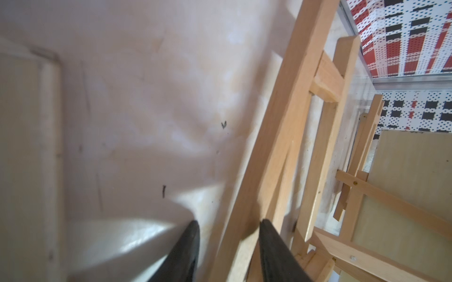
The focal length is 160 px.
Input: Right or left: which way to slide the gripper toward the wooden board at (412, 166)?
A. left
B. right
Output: B
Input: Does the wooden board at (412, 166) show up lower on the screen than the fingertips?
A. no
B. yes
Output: A
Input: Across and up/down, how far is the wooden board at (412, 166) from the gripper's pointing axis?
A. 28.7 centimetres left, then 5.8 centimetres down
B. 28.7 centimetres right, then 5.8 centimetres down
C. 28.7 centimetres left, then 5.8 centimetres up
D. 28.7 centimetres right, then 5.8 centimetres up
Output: B
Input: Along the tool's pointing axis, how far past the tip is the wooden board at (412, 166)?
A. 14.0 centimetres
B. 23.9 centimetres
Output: A
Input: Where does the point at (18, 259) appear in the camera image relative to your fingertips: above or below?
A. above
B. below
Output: B
